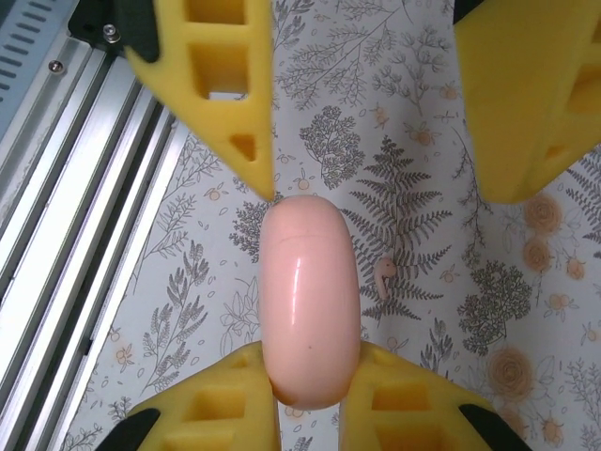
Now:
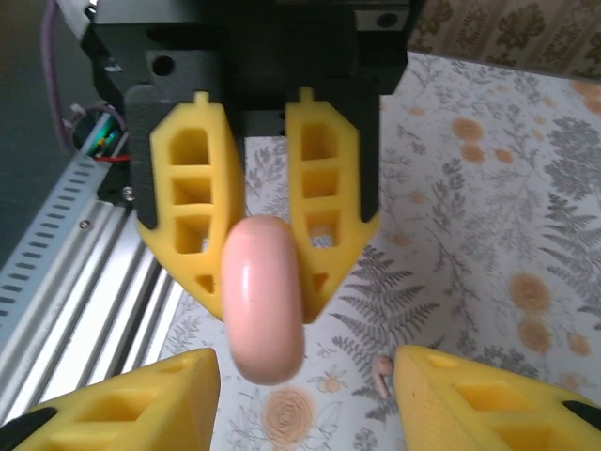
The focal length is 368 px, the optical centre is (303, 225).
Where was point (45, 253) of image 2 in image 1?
[7, 96]
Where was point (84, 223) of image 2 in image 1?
[55, 64]
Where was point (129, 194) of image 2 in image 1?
[110, 35]
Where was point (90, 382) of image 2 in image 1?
[73, 251]
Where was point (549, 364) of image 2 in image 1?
[544, 284]
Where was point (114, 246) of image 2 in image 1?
[94, 101]
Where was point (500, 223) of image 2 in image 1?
hidden
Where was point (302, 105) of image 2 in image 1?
out of view
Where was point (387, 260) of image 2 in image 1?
[406, 159]
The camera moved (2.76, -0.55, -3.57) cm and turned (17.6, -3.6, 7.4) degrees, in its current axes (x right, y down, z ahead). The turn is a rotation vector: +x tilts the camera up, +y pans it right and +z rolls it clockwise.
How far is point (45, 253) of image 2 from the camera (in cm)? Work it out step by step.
Same point in image 1: (7, 96)
Lens distortion: small
Corrected for the turn = (7, 96) rotated by (-17.6, 3.6, -7.4) degrees = (48, 250)
Shift in x = 48 − 45 = 3 px, too small to triangulate
Estimated depth ≈ 34.0 cm
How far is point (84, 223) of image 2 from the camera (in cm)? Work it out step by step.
Same point in image 1: (55, 64)
Lens distortion: small
Corrected for the turn = (55, 64) rotated by (-17.6, 3.6, -7.4) degrees = (92, 217)
Shift in x = 92 − 84 = 8 px, too small to triangulate
Estimated depth ≈ 35.3 cm
